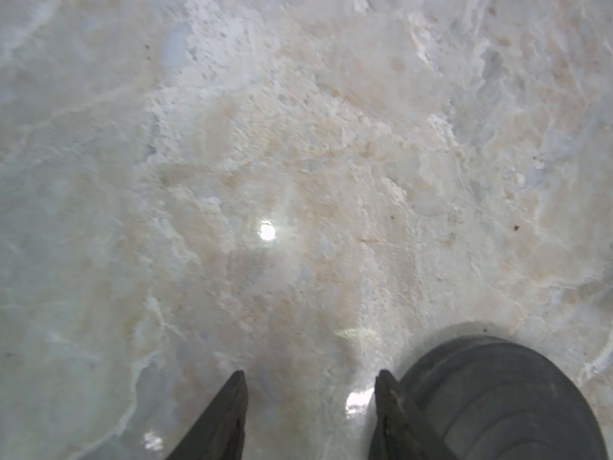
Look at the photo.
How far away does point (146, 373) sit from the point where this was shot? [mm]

97 mm, roughly.

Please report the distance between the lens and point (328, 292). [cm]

It's 11.3 cm away.

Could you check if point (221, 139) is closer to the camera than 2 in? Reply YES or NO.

NO

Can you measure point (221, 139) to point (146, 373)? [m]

It comes to 0.091 m.

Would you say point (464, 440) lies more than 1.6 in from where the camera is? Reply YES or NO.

YES

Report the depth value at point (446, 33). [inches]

It's roughly 5.6 in from the lens.

